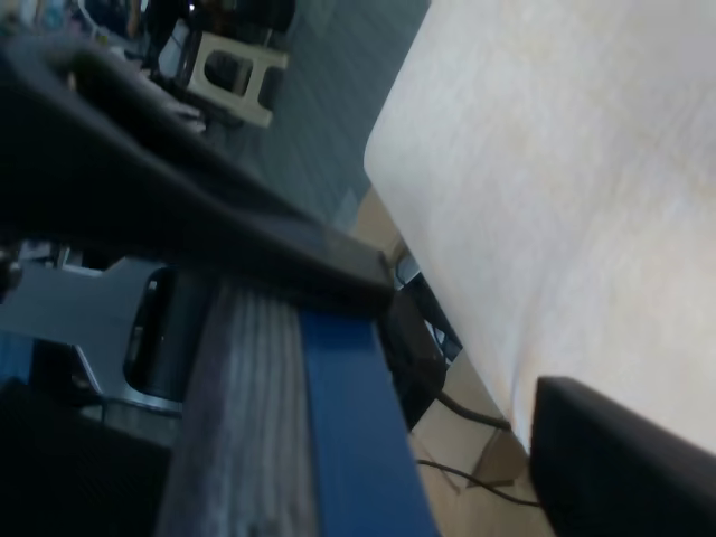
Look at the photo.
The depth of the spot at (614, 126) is 38.0 cm.
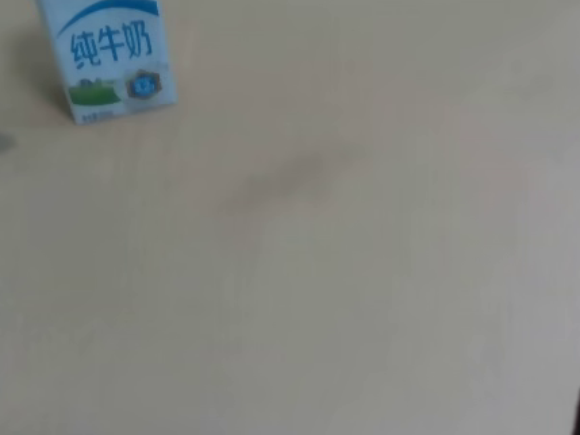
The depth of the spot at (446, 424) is 39.1 cm.
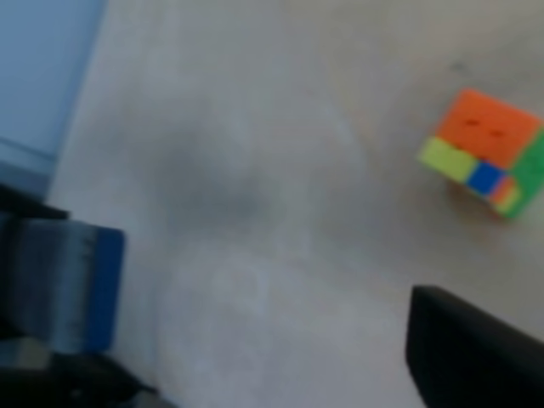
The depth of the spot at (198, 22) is 67.2 cm.
